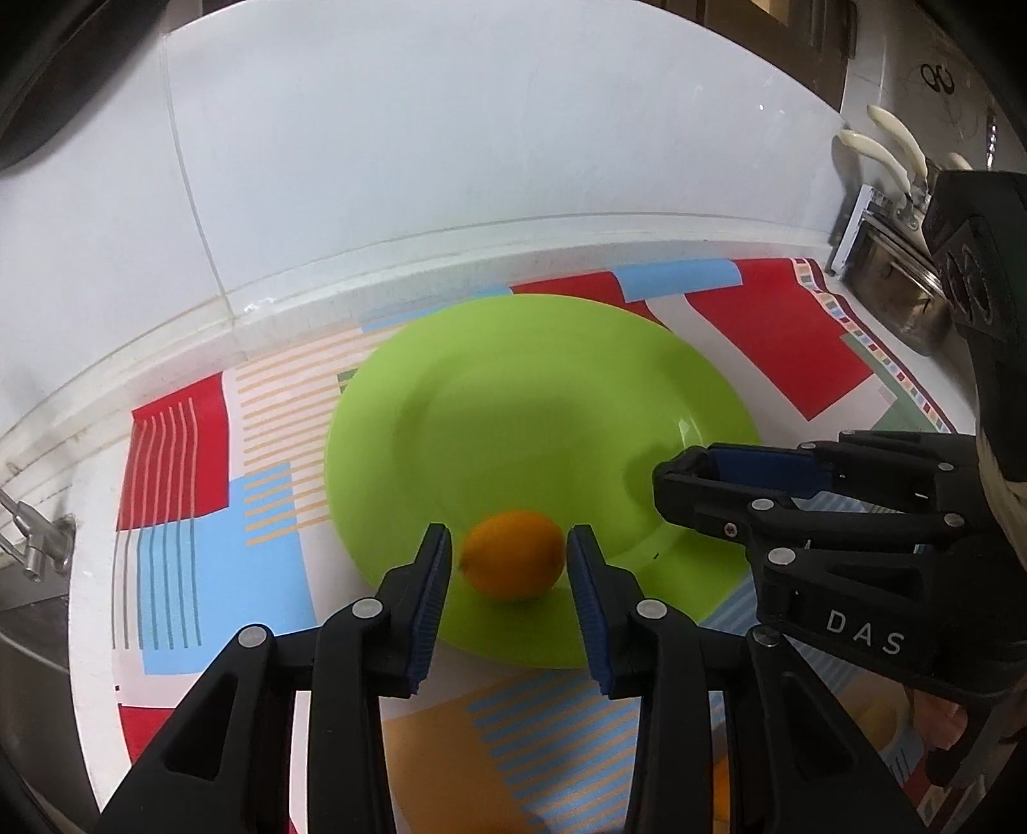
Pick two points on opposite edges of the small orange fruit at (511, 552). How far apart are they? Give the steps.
True size ≈ 2.9 cm
Endpoints: (511, 510), (511, 600)
Size in pixels = 600 − 510 = 90 px
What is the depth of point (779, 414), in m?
0.22
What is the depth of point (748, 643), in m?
0.06
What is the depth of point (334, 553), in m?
0.16
